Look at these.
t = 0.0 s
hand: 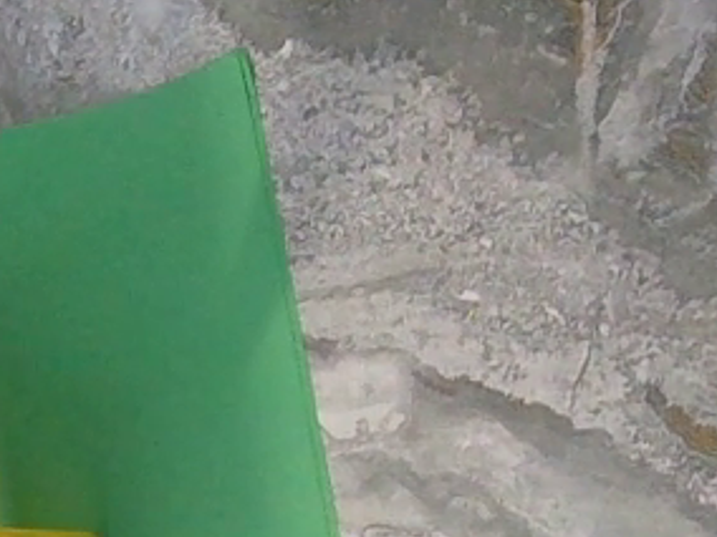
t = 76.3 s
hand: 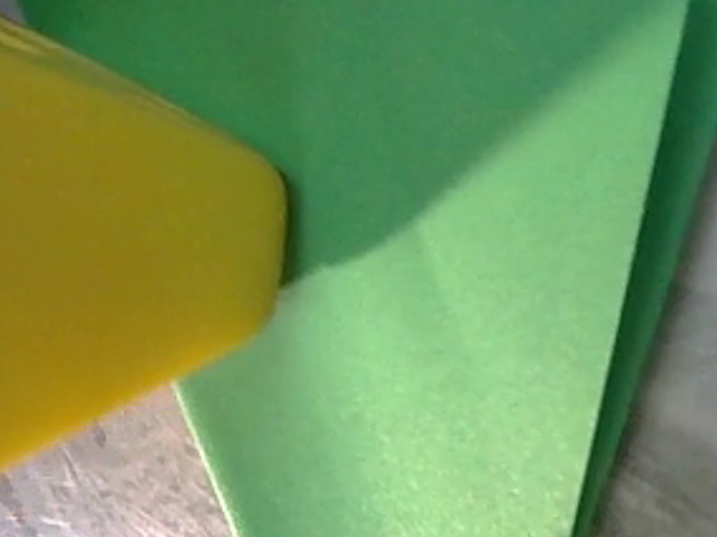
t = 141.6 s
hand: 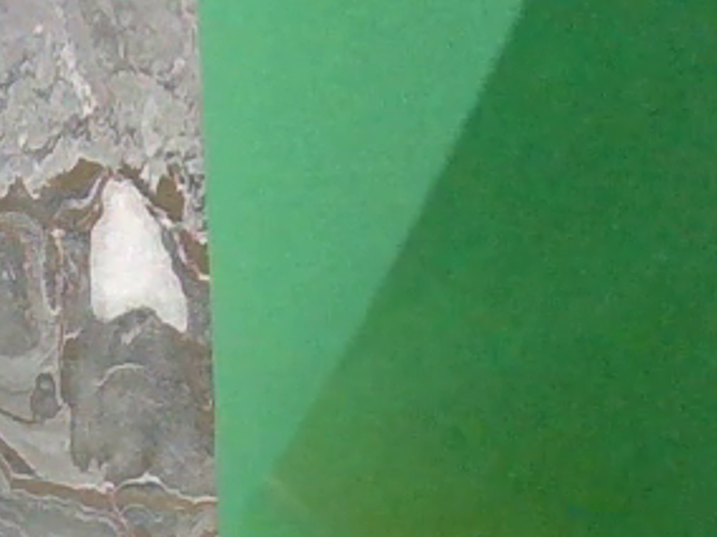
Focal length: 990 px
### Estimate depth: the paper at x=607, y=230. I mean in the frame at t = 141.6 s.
6.6 cm.

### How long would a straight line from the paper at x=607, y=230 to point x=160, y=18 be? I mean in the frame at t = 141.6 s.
6.1 cm.

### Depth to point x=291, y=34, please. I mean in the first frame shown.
18.2 cm.

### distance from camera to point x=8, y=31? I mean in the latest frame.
13.3 cm.

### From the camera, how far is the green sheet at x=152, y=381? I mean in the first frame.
20.8 cm.

